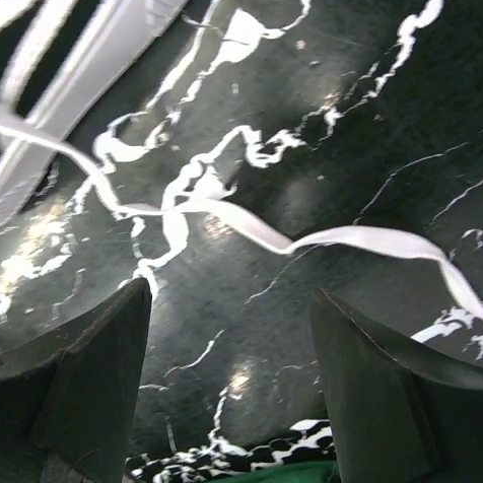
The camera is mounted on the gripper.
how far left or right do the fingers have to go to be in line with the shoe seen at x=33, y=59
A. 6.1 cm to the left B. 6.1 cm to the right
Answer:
A
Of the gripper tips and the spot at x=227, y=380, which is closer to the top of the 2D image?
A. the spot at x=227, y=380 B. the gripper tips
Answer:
B
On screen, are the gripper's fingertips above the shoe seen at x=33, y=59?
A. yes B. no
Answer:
B
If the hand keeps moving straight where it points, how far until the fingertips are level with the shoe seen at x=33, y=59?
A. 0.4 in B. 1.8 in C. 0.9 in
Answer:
B
